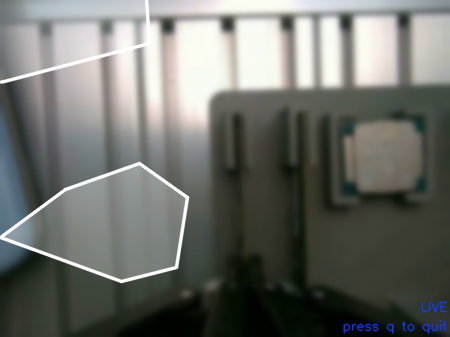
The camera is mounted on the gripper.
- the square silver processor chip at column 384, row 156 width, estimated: 4.9 cm
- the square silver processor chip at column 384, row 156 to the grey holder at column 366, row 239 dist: 5.7 cm
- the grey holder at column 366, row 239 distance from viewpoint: 18.3 cm
